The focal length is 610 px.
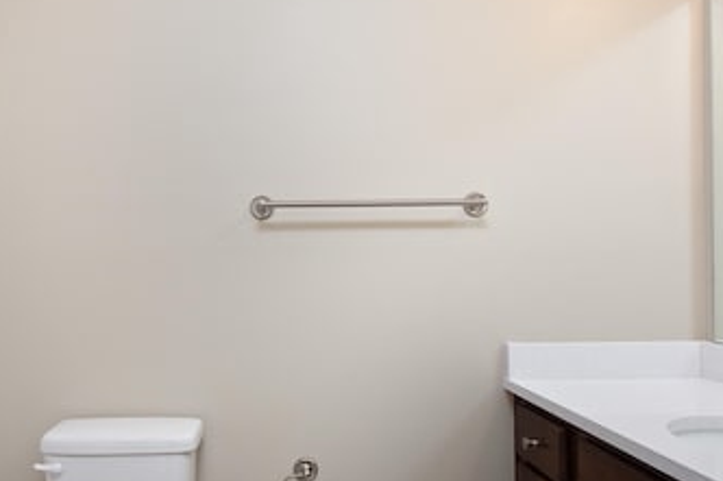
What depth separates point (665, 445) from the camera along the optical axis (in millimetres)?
1154

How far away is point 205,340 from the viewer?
1.65 m

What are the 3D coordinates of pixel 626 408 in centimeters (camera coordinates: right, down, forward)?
(57, 38, 146)

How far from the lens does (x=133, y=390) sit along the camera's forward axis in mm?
1615

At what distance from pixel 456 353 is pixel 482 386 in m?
0.12

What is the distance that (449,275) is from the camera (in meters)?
1.77

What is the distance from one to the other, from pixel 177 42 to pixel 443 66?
0.75m

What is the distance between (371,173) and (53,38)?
3.19ft

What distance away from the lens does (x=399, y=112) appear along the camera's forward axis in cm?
176

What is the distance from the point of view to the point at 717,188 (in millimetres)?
1841

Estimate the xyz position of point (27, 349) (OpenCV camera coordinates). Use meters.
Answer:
(-0.94, 0.31, 1.58)

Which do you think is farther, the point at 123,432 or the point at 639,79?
the point at 639,79

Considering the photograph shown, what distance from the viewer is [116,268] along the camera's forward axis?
63.9 inches

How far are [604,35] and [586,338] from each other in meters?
0.85

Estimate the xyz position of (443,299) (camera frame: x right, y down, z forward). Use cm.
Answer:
(21, 17, 176)

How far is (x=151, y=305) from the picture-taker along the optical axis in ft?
5.37

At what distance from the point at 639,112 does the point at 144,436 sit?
1618 millimetres

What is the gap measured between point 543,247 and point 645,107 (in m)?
0.48

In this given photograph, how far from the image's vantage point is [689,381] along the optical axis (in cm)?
178

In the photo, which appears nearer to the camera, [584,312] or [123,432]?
[123,432]
